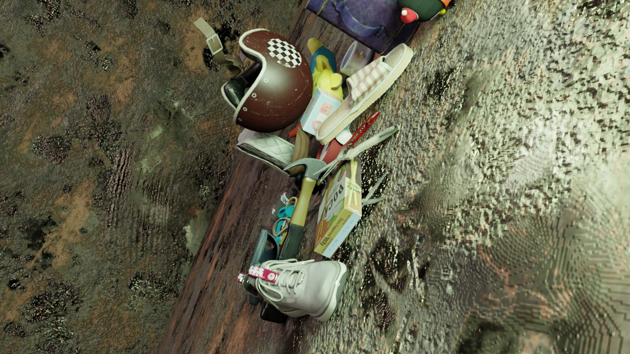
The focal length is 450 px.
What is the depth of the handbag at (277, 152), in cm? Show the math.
Opposite edges: (238, 136), (304, 169)
True size across the view ≈ 19.6 cm
Size in the image = sqrt((304 - 238)^2 + (169 - 136)^2) = 74 px
Distance = focal length * true size / size in the image = 450 * 19.6 / 74 = 119.2 cm
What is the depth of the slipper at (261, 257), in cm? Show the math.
Opposite edges: (271, 233), (249, 303)
True size across the view ≈ 16.4 cm
Size in the image = sqrt((271 - 249)^2 + (303 - 233)^2) = 73 px
Distance = focal length * true size / size in the image = 450 * 16.4 / 73 = 101.1 cm
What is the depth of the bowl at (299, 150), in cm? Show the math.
Opposite edges: (299, 125), (291, 176)
True size across the view ≈ 11.9 cm
Size in the image = sqrt((299 - 291)^2 + (176 - 125)^2) = 52 px
Distance = focal length * true size / size in the image = 450 * 11.9 / 52 = 103.0 cm
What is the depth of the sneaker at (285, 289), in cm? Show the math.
Opposite edges: (237, 280), (344, 284)
True size across the view ≈ 17.8 cm
Size in the image = sqrt((344 - 237)^2 + (284 - 280)^2) = 107 px
Distance = focal length * true size / size in the image = 450 * 17.8 / 107 = 74.9 cm
